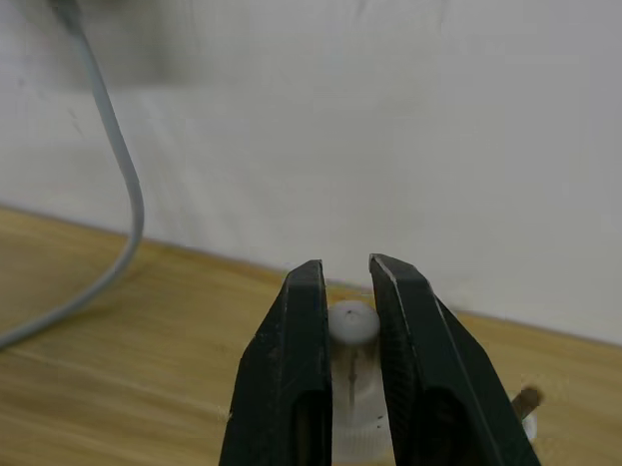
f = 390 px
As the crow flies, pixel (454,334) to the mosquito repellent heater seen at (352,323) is 22 mm.
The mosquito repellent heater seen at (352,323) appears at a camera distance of 83 mm.
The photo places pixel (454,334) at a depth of 69 mm.
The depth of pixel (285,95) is 221 mm.
